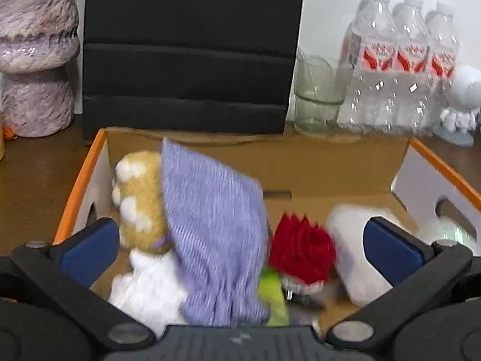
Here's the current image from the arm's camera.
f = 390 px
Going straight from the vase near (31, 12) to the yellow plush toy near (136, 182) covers 0.26m.
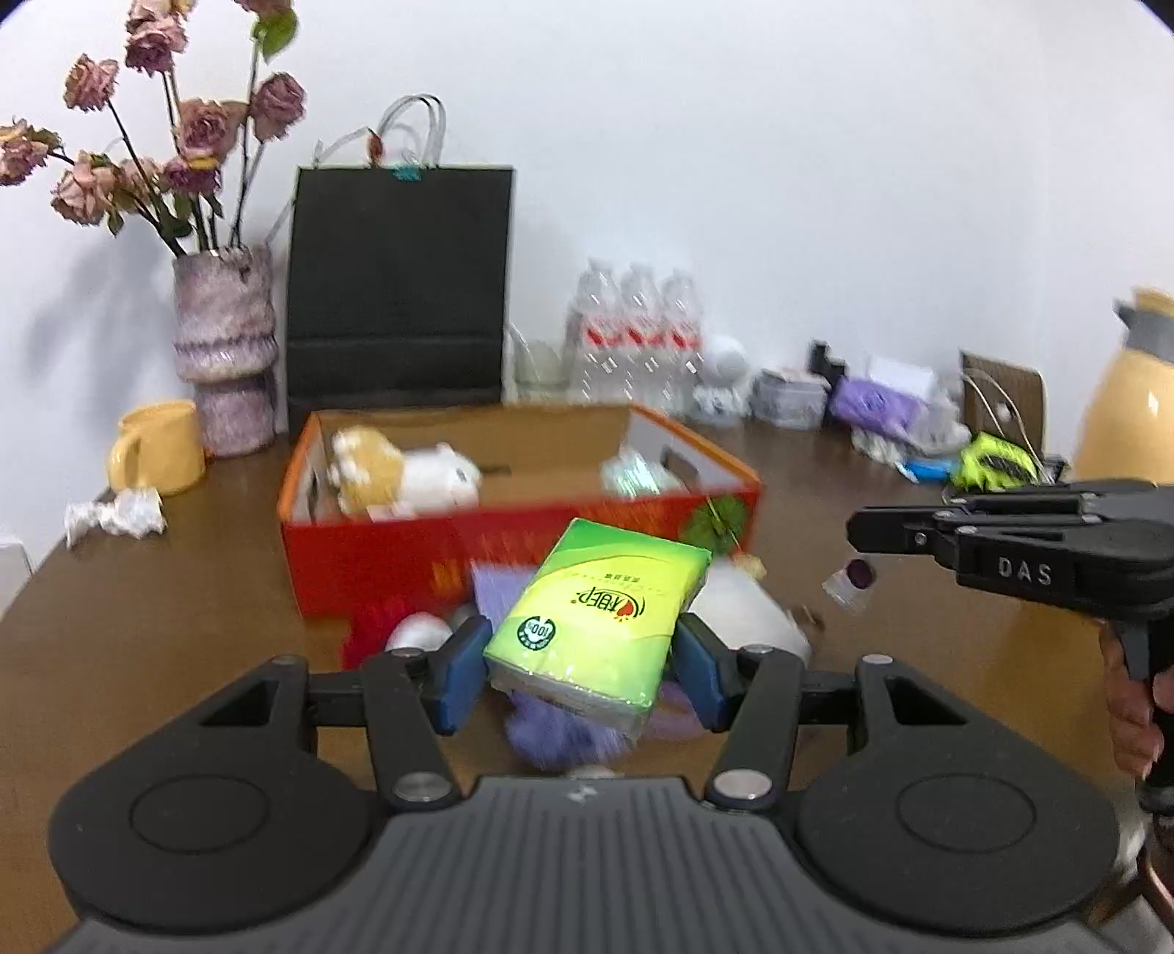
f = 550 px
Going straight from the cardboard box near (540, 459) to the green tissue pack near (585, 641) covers 0.43m.
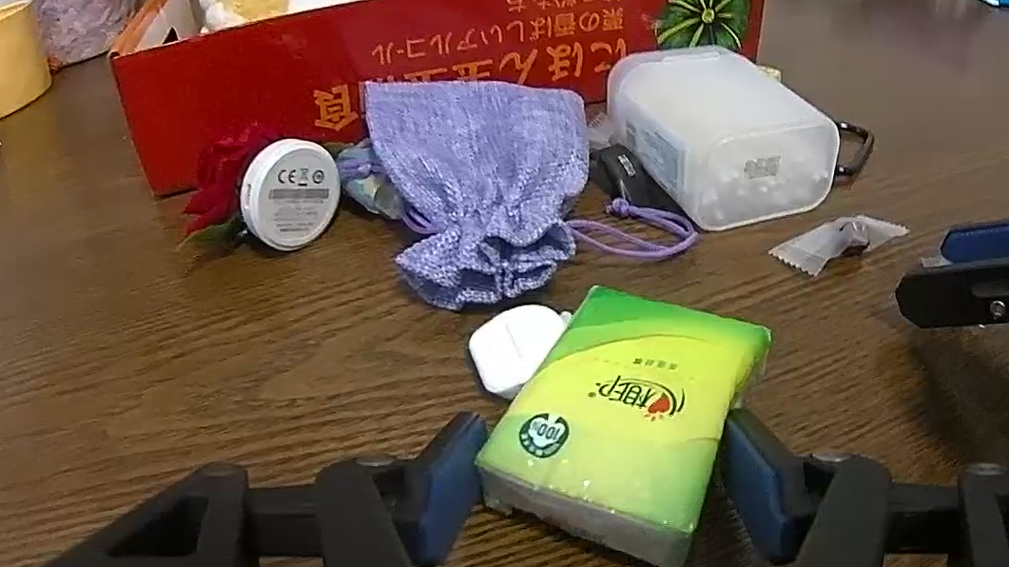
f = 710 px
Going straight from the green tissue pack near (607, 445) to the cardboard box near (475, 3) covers 0.23m.
